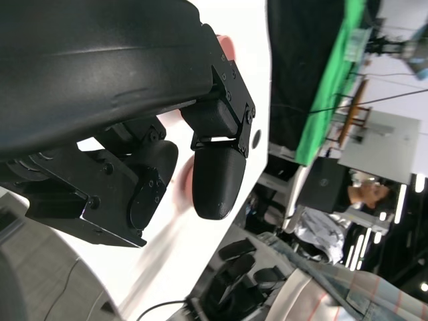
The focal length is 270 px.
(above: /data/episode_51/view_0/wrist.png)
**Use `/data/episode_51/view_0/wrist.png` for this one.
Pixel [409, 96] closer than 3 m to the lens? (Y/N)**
Y

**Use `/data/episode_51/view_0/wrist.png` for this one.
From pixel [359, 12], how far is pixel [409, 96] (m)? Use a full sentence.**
Going straight from pixel [359, 12] to pixel [409, 96] covers 1.312 m.

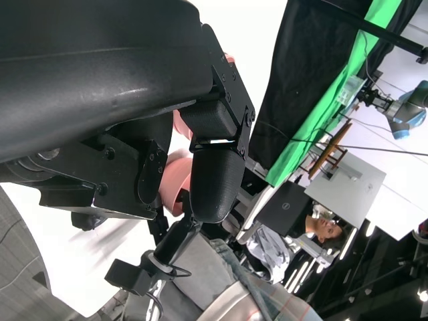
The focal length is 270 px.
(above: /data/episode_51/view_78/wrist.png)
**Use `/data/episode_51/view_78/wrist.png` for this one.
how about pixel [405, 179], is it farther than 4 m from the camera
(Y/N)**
N

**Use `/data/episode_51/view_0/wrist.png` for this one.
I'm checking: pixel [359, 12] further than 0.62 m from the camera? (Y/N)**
Y

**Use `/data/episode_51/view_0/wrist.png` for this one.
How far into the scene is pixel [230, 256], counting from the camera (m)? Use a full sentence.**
Pixel [230, 256] has a depth from the camera of 0.394 m.

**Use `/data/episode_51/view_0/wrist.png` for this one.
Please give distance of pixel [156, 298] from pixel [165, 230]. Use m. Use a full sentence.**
The segment joining pixel [156, 298] and pixel [165, 230] has a length of 0.171 m.

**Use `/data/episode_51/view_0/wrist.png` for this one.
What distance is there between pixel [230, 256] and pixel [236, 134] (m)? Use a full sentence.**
Pixel [230, 256] and pixel [236, 134] are 0.306 m apart.

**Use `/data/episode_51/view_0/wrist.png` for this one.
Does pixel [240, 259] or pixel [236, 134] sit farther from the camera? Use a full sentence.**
As for pixel [240, 259] and pixel [236, 134], the farther away is pixel [240, 259].

